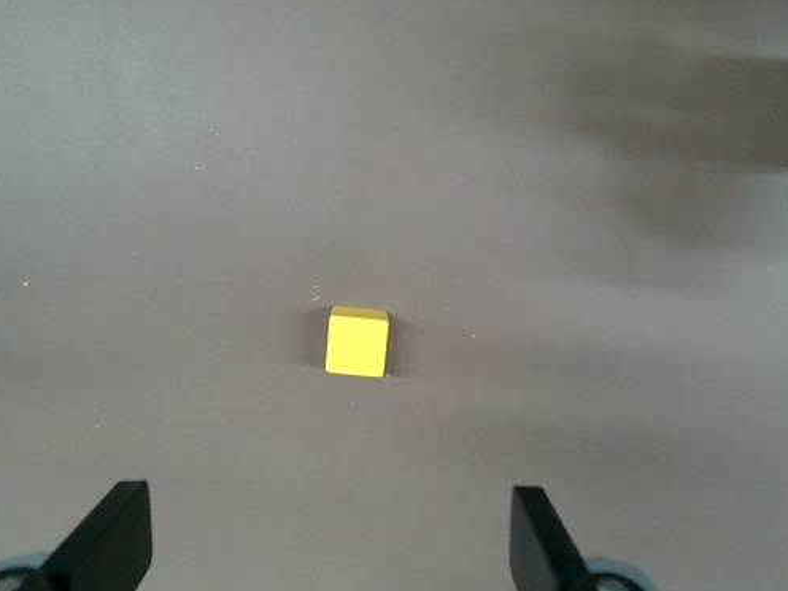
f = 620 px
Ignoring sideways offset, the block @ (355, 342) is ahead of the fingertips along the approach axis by 35.3 cm.
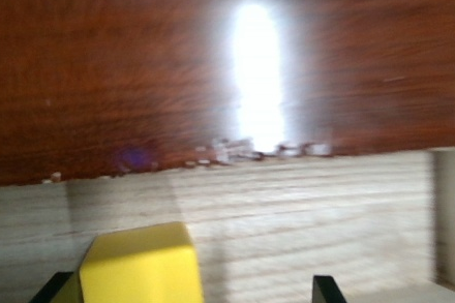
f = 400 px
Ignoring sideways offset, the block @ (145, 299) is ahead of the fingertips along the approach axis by 0.8 cm.
